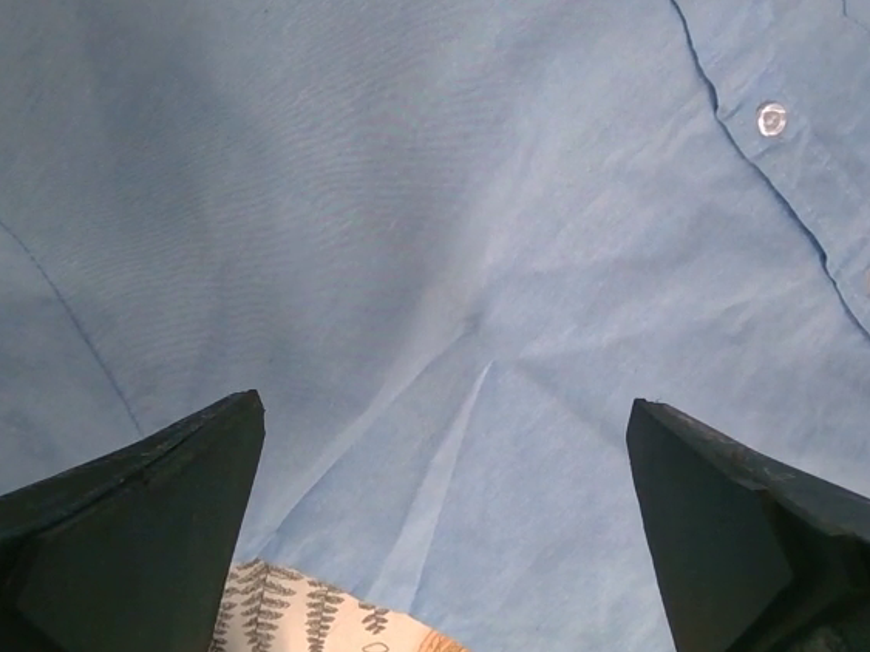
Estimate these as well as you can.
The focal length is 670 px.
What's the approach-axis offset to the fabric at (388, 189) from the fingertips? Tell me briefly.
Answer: Something like 8.7 centimetres.
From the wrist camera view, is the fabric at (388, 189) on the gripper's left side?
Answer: yes
